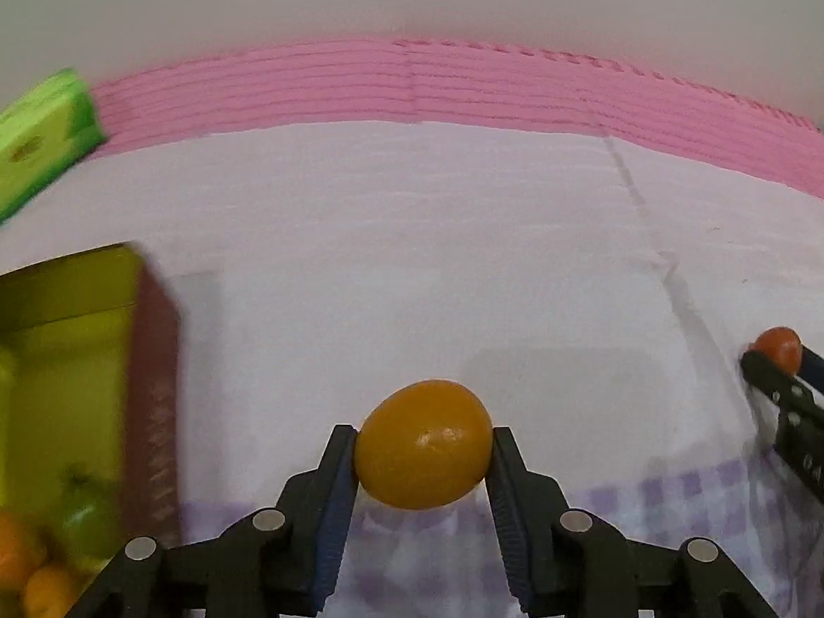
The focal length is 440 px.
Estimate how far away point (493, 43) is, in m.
0.362
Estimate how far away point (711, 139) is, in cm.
32.4
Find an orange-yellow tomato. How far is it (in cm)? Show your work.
Position in the image: (423, 449)
Edge pixels: (355, 444), (491, 444)
Apparent span = 491 − 355 = 136 px
Physical span ≈ 3.5 cm
Distance = focal length × physical span ÷ apparent span = 440 × 3.5 ÷ 136 = 11.3 cm
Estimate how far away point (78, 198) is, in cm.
23.9
